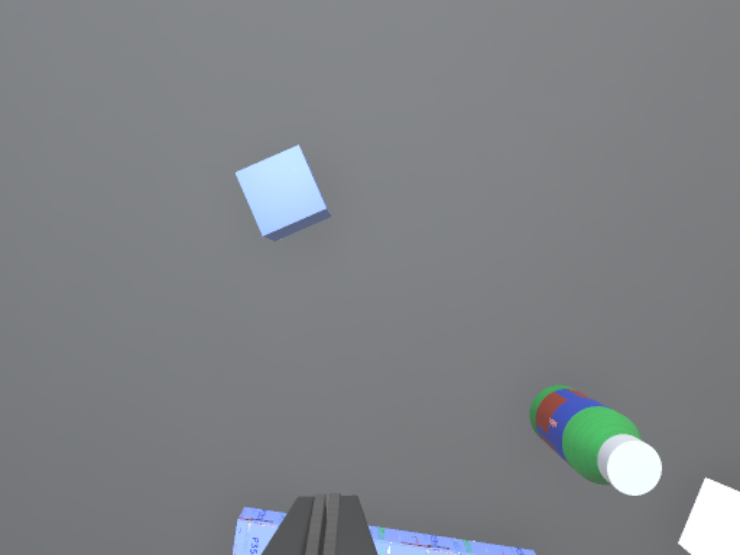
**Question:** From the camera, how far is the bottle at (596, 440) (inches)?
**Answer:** 12.6 inches.

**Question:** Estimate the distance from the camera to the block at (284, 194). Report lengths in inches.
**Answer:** 14.7 inches.

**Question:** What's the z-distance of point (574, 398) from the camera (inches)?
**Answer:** 14.8 inches.

